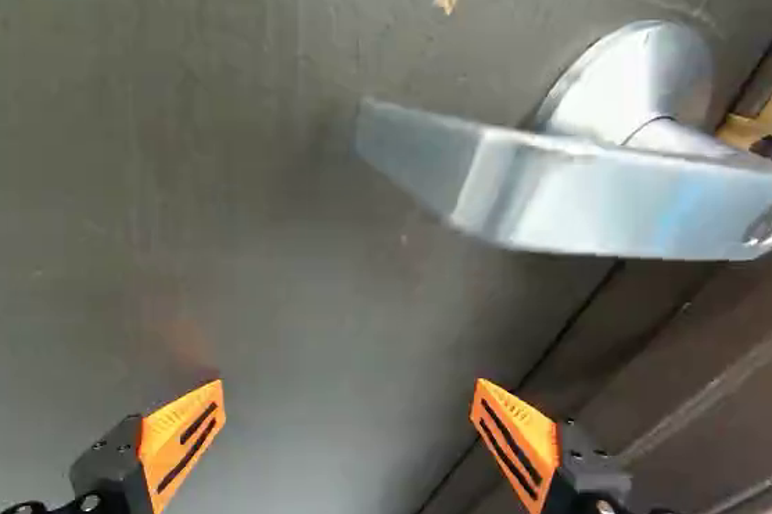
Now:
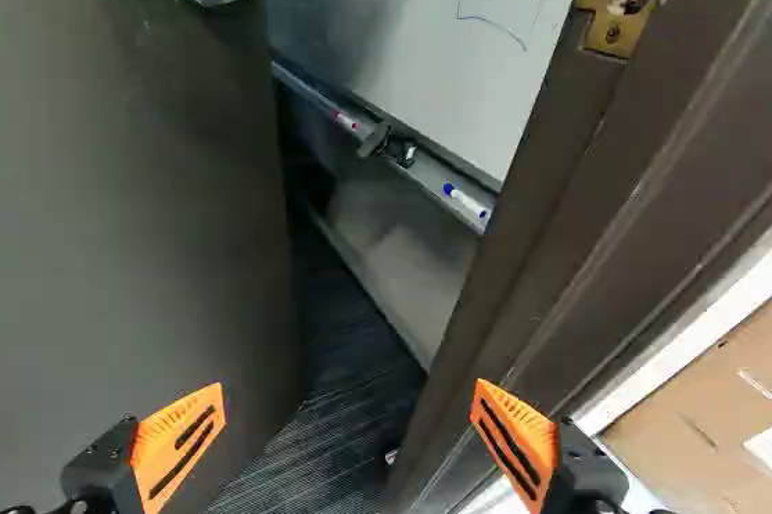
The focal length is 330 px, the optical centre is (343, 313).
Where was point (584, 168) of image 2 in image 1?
[659, 340]
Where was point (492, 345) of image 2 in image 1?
hidden
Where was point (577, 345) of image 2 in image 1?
out of view
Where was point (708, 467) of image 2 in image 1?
out of view
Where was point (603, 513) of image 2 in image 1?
on the gripper
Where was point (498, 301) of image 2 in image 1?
hidden
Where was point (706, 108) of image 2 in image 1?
out of view
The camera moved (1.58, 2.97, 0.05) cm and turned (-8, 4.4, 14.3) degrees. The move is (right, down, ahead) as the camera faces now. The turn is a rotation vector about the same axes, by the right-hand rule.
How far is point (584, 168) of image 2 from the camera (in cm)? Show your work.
Same point in image 1: (659, 340)
Lens distortion: small
With the camera's turn undone = (659, 340) rotated by (8, -4.4, -14.3) degrees = (609, 222)
Shift in y = 222 - 168 = 54 px
Pixels from centre = 222 - 313 = -91 px
Depth = (focal length * move down - pixels from centre * move ahead) / shift = (330 * 2.97 - (-91) * 0.05) / 54 = (980.1 - (-4.55)) / 54 = 984.65 / 54 = 18.2 cm
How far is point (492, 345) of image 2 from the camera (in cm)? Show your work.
Same point in image 1: hidden, so can't triangulate
Depth by eye: about 28.8 cm
